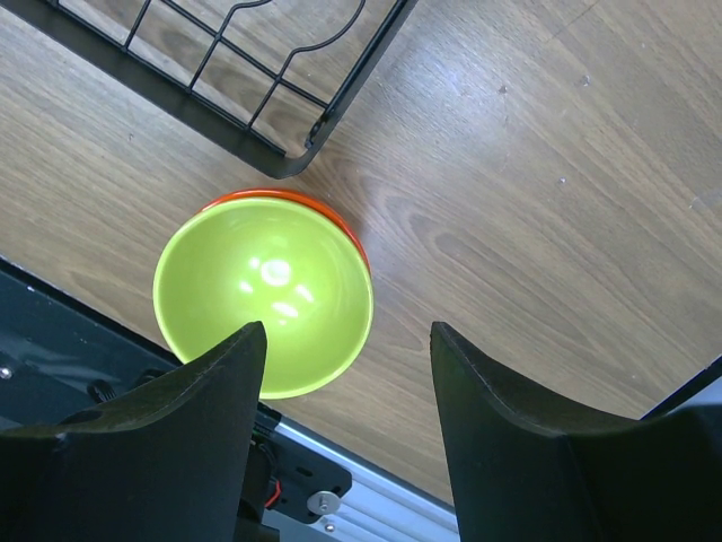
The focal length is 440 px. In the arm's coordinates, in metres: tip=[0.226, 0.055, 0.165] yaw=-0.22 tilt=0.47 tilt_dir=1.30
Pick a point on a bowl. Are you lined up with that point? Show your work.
Bowl: at (266, 260)
Where the gripper would land: (347, 252)
Offset right in the image ~ -0.048 m
Offset up in the image ~ -0.019 m
Image right, in the arm's axes = (cos(yaw), sin(yaw)) = (cos(-0.22), sin(-0.22)) = (0.976, -0.218)
Image up, in the arm's axes = (-sin(yaw), cos(yaw)) = (0.218, 0.976)
Move = offset right * image right + offset up * image up = -0.048 * (0.976, -0.218) + (-0.019) * (0.218, 0.976) = (-0.051, -0.008) m
Target = tip + move = (0.226, 0.055) + (-0.051, -0.008) = (0.175, 0.047) m
Length of the move = sqrt((-0.051)**2 + (-0.008)**2) = 0.052 m
Lined up (within 0.02 m)? 0.052 >= 0.02, so no
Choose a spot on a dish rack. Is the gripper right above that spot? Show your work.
Dish rack: at (108, 53)
Where the gripper would land: (347, 252)
Offset right in the image ~ -0.110 m
Offset up in the image ~ 0.092 m
Image right, in the arm's axes = (cos(yaw), sin(yaw)) = (cos(-0.22), sin(-0.22)) = (0.976, -0.218)
Image up, in the arm's axes = (-sin(yaw), cos(yaw)) = (0.218, 0.976)
Move = offset right * image right + offset up * image up = -0.110 * (0.976, -0.218) + 0.092 * (0.218, 0.976) = (-0.087, 0.114) m
Target = tip + move = (0.226, 0.055) + (-0.087, 0.114) = (0.139, 0.169) m
Length of the move = sqrt((-0.087)**2 + 0.114**2) = 0.143 m
Lined up (within 0.02 m)? 0.143 >= 0.02, so no
